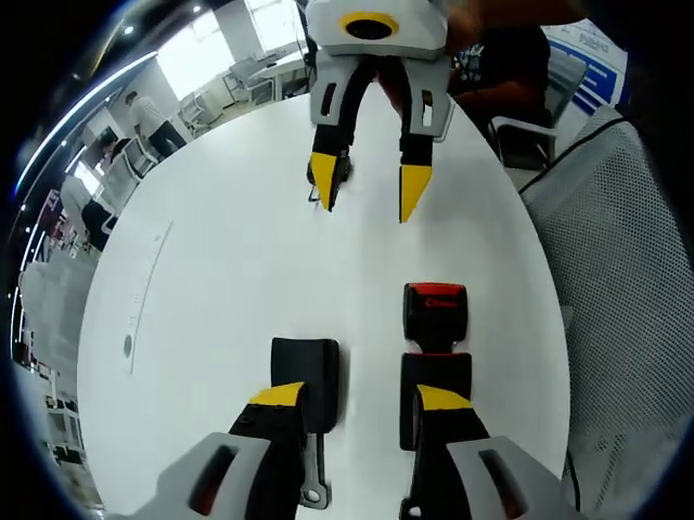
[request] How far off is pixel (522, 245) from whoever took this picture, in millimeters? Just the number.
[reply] 194
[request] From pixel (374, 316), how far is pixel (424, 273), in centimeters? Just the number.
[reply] 5.9
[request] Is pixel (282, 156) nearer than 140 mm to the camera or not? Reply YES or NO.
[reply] NO
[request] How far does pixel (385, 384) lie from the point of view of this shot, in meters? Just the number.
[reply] 0.166
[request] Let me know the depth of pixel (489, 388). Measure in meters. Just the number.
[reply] 0.148
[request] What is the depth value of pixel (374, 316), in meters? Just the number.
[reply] 0.191
